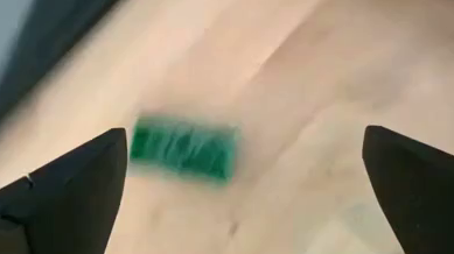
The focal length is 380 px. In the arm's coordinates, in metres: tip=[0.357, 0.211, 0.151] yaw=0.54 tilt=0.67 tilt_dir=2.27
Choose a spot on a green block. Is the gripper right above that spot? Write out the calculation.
Green block: pixel (176, 145)
Spot straight below the gripper: (252, 170)
Error right in the image ≈ -0.052 m
Error up in the image ≈ 0.017 m
Image right, in the arm's axes = (cos(yaw), sin(yaw)) = (cos(0.54), sin(0.54)) = (0.858, 0.514)
Image up, in the arm's axes = (-sin(yaw), cos(yaw)) = (-0.514, 0.858)
Move = error right × image right + error up × image up = -0.052 × (0.858, 0.514) + 0.017 × (-0.514, 0.858) = (-0.053, -0.012) m
Goal = tip + move = (0.357, 0.211) + (-0.053, -0.012) = (0.304, 0.199) m
Distance to move = √((-0.053)² + (-0.012)²) = 0.054 m
Lined up (within 0.02 m)? 0.054 ≥ 0.02, so no
